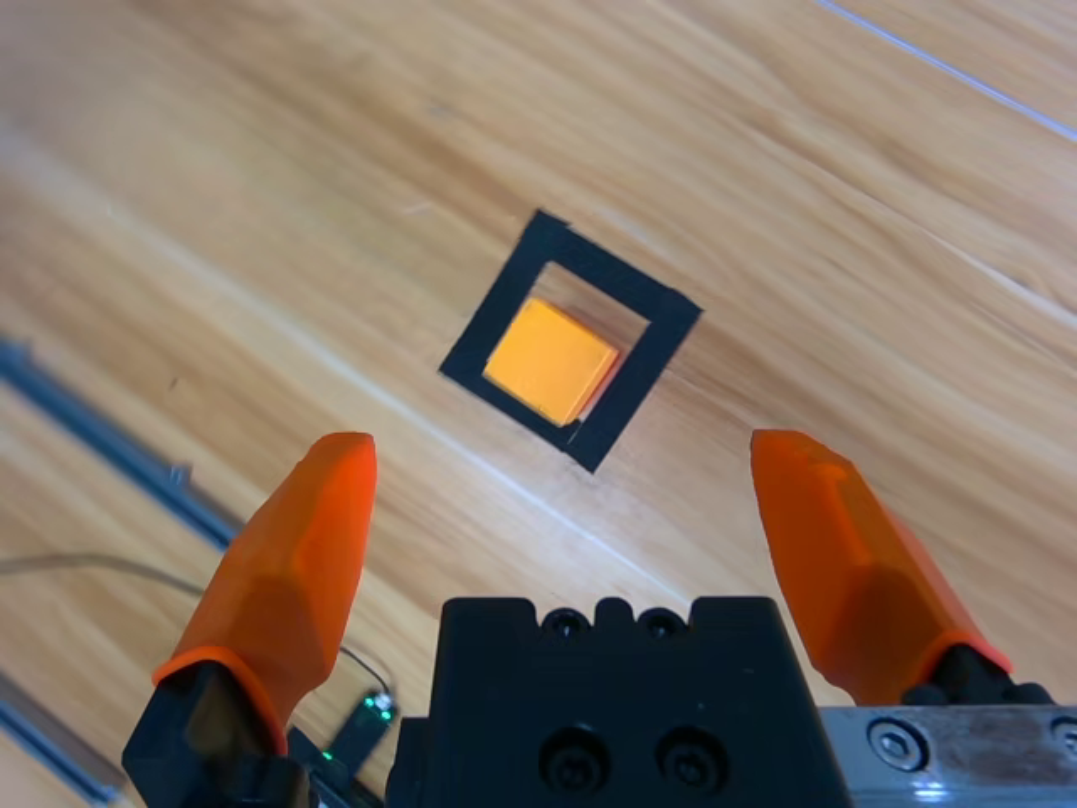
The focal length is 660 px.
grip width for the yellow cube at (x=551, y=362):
1.8 in
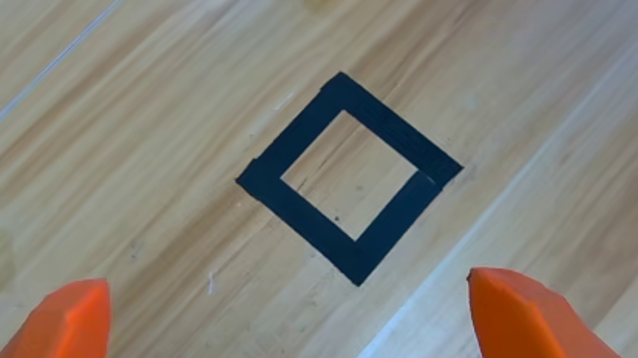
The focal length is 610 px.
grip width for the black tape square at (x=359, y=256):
4.0 in
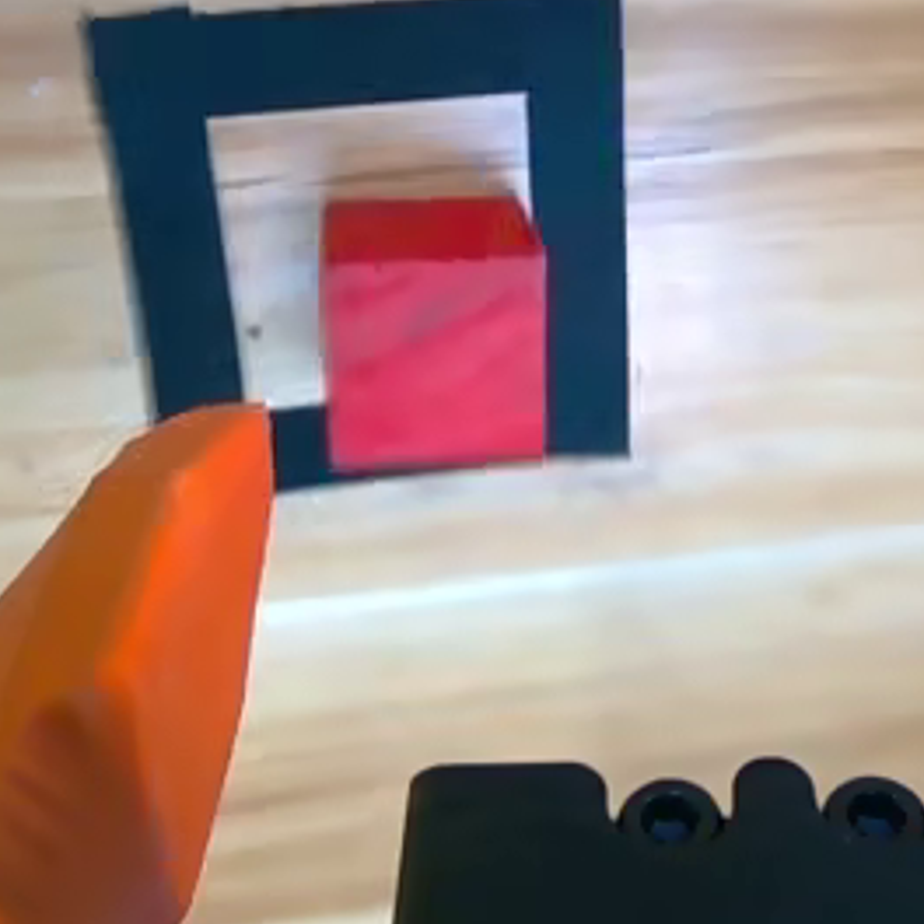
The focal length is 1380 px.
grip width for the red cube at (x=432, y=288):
1.5 in
